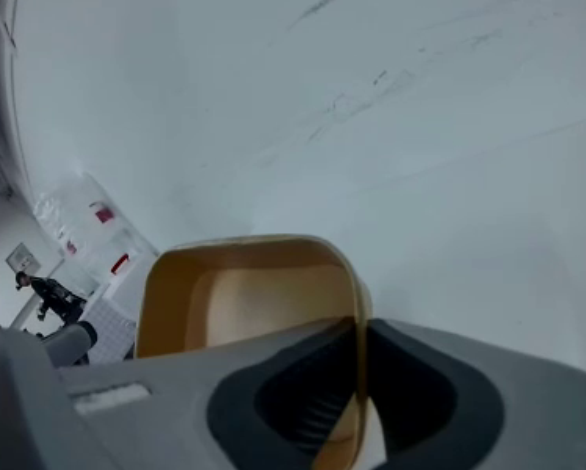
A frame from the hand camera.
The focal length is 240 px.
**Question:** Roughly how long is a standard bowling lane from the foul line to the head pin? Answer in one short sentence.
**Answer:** It is about 18 metres (60 feet) long.

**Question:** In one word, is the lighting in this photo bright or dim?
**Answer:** Dim

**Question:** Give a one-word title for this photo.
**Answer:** Grasp

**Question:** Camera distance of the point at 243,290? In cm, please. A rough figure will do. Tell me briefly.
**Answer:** Estimated at 18 cm.

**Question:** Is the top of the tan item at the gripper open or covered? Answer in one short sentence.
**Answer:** Its top is open.

